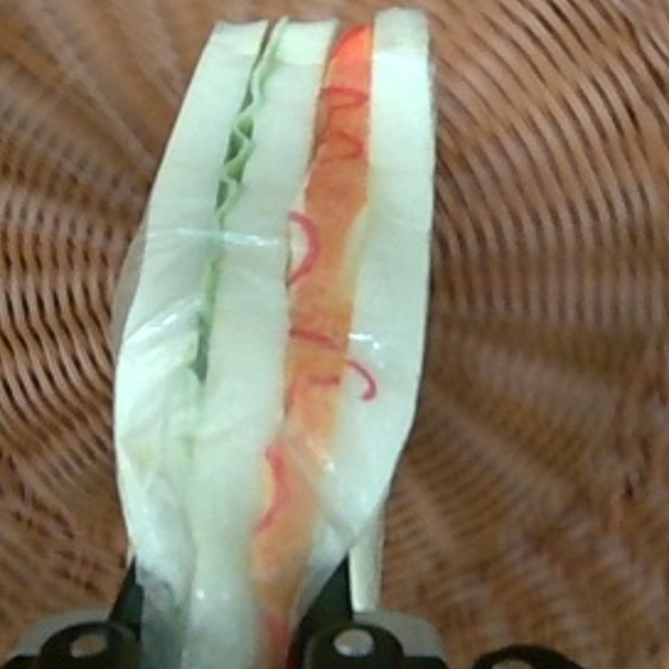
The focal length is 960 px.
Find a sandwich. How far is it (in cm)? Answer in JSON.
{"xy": [279, 375], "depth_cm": 14.1}
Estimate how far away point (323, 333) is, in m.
0.145
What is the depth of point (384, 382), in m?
0.142
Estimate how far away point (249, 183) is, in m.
0.158
